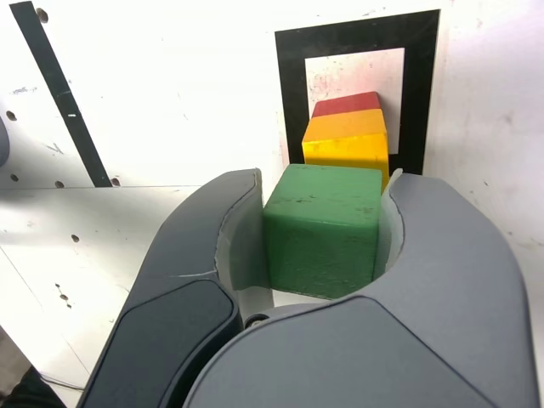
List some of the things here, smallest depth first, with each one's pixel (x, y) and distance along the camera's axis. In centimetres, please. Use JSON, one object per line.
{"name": "yellow block", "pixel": [354, 138], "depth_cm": 15.3}
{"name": "red block", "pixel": [369, 100], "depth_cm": 20.2}

